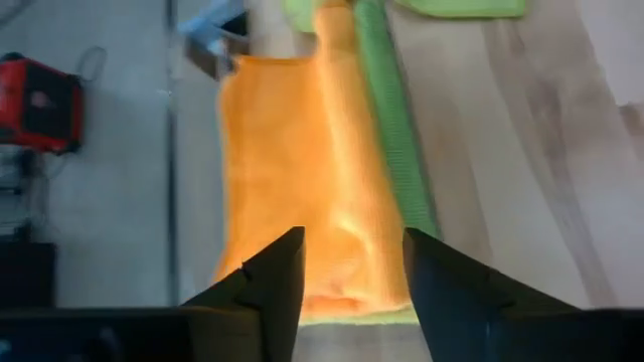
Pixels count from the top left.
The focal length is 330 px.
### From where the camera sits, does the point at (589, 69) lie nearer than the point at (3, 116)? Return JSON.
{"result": true}

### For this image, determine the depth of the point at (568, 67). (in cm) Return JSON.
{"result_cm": 21.4}

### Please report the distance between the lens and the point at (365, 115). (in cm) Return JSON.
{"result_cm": 18.5}

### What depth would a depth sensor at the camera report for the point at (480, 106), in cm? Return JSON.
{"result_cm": 23.5}

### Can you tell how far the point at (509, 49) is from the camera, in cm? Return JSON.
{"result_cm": 23.2}

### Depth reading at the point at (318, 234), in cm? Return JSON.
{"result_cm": 20.4}

